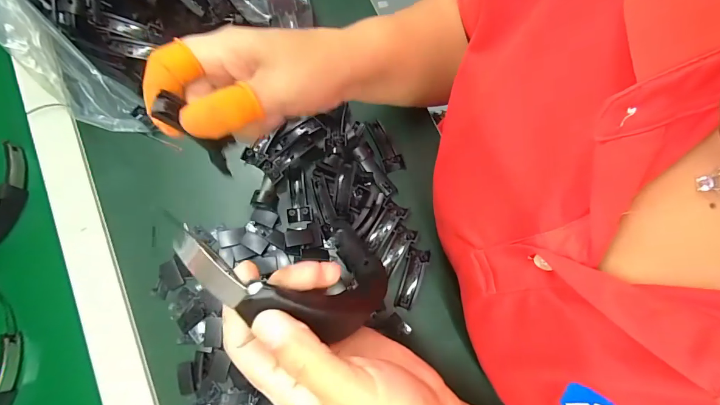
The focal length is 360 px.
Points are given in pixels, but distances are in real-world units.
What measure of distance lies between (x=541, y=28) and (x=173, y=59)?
0.686 feet

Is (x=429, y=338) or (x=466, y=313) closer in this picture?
(x=466, y=313)

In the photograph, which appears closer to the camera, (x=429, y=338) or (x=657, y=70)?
(x=657, y=70)

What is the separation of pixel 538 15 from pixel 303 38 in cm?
13.8

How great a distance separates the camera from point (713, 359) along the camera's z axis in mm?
138

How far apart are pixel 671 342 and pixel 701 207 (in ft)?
0.20

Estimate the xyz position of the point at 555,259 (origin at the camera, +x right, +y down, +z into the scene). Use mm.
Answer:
(109, 32, 204)

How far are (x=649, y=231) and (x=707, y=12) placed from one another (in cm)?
9.7

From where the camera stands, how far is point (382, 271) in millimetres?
271

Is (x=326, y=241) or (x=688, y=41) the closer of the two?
(x=688, y=41)

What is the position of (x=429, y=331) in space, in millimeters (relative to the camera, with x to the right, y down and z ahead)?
(66, 122, 346)

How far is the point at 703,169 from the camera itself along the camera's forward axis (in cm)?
16.1

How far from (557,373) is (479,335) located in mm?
56

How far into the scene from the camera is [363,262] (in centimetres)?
27.6

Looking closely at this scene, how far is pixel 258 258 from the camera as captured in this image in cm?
34.6

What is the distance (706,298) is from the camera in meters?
0.15

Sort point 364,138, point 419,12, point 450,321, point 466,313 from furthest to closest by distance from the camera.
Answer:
point 364,138 → point 450,321 → point 419,12 → point 466,313

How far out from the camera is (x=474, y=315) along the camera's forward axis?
0.828ft

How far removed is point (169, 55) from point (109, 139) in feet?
0.74

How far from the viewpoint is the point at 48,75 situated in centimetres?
33.2

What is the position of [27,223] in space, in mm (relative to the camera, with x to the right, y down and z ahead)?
(-358, 23, 392)

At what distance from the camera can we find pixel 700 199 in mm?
163

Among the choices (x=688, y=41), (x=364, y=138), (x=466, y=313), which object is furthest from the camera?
(x=364, y=138)
